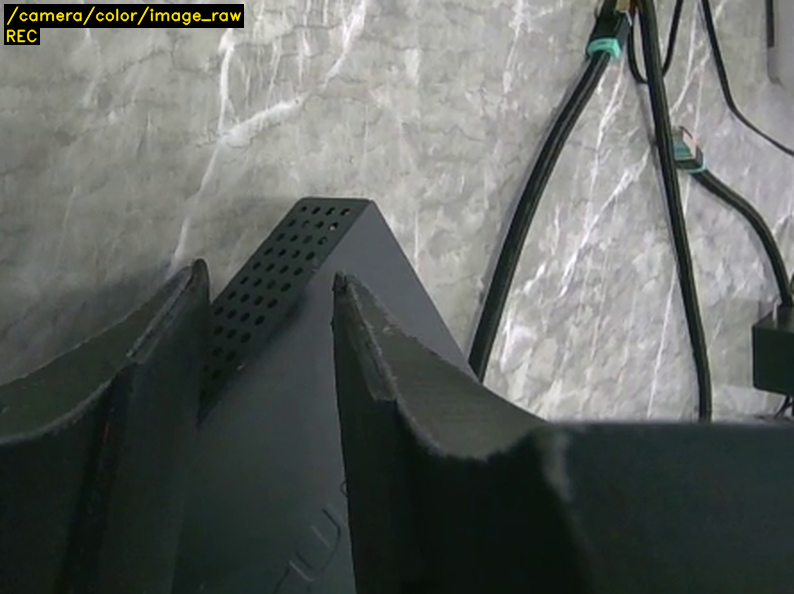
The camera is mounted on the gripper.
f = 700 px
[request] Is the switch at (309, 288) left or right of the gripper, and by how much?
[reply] 0.9 centimeters to the right
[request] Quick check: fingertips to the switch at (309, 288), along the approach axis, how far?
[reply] Around 0.7 centimeters
